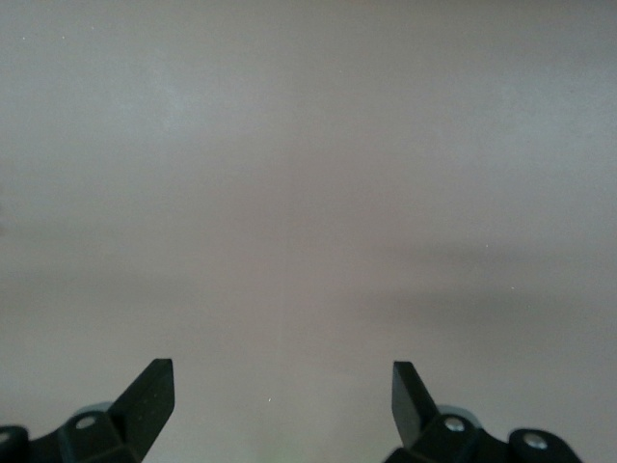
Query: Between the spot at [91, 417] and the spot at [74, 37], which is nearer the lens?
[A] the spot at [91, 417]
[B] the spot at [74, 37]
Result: [A]
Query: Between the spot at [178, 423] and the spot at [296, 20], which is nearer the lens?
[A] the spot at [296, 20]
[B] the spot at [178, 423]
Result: [A]
